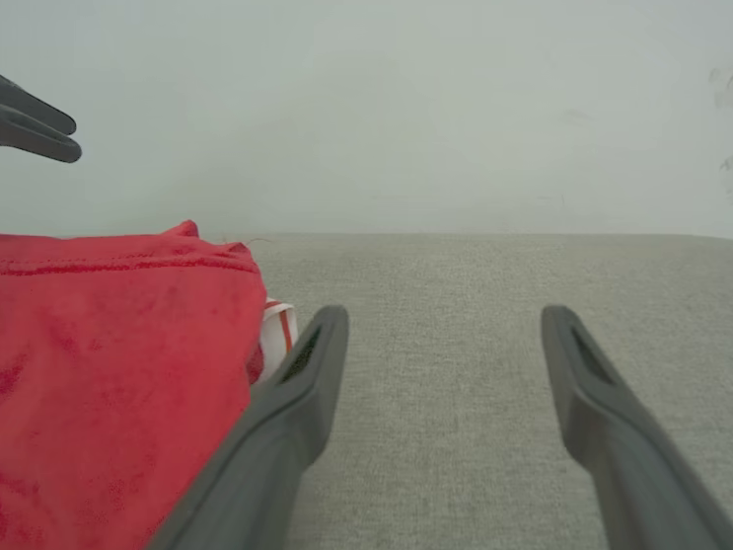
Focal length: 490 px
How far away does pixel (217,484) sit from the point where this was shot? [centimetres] 6.9cm
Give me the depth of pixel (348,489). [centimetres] 20.0cm
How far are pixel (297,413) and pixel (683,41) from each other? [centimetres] 58.4cm
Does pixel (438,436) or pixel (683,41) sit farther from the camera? Pixel (683,41)
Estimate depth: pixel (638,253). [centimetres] 37.1cm
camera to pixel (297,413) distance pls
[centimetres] 8.2cm
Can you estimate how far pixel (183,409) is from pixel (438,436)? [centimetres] 11.2cm
